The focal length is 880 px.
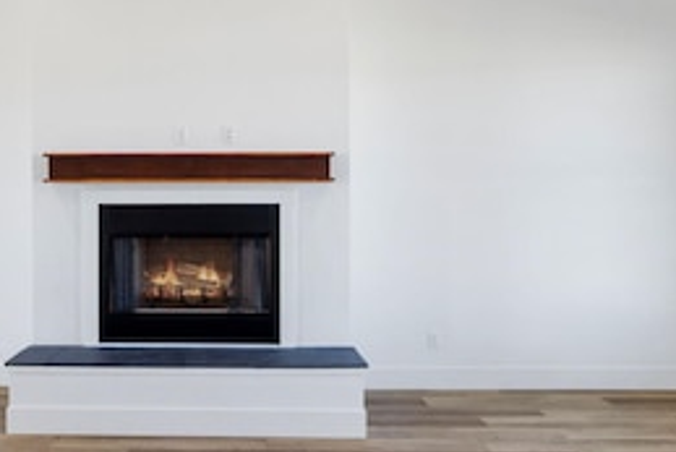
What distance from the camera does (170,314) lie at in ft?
16.2

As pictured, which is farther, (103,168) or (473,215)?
(473,215)

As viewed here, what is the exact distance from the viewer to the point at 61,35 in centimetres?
475

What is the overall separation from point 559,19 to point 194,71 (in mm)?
2466

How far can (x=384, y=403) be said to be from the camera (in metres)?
5.32

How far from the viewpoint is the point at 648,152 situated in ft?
19.5

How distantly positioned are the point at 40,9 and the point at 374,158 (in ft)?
7.45

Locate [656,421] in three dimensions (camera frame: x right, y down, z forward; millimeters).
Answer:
(1683, 1051, 5101)

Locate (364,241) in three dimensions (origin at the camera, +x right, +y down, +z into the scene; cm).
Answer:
(15, 10, 573)

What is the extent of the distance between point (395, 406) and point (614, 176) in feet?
6.79

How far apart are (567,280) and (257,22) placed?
8.57 feet

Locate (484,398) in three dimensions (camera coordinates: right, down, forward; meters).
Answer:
(0.86, 1.04, 5.56)

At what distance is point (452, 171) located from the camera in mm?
5799

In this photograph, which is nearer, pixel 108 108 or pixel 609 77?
pixel 108 108

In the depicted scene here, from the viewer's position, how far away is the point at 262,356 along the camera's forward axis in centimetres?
464

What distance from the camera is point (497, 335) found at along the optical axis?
585 cm

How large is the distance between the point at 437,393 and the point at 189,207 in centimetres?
199

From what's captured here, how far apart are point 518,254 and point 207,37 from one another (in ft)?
8.03

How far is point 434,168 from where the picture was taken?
5.78 meters

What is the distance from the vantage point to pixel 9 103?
5.42 metres

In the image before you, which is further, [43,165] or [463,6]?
[463,6]
